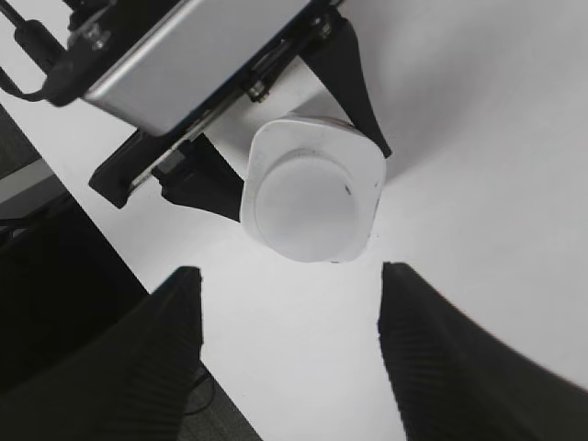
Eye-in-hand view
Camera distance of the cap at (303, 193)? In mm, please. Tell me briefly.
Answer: That's 169 mm.
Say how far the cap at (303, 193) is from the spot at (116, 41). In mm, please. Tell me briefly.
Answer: The distance is about 80 mm.
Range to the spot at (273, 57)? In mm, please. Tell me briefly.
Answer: That's 200 mm.
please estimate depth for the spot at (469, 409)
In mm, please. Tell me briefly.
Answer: 68 mm.
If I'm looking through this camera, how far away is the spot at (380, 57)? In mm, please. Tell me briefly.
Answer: 263 mm or so.
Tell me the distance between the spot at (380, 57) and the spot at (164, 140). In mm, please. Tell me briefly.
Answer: About 133 mm.
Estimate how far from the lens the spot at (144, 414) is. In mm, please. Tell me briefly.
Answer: Roughly 78 mm from the viewpoint.
